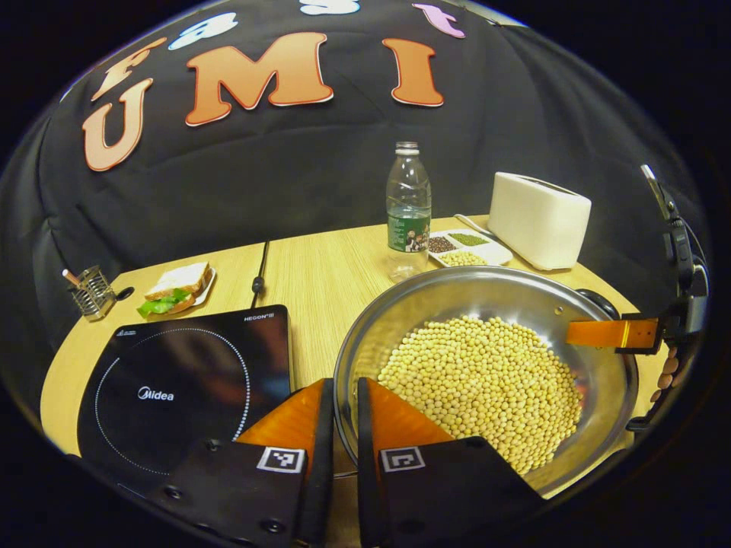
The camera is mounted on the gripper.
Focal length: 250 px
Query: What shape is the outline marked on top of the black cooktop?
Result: It is a circle.
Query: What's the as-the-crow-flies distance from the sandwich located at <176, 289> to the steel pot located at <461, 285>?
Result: approx. 42.1 centimetres
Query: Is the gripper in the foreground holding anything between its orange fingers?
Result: No, nothing can be seen held between its fingers.
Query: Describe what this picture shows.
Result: A gripper with orange fingers faces a wooden table with a black Midea cooktop, a metal pan of round yellowish beans, a sandwich, a plastic bottle, a divided dish and a white toaster, in front of a black cloth with letters on it.
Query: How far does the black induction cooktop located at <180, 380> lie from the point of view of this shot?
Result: approx. 15.6 centimetres
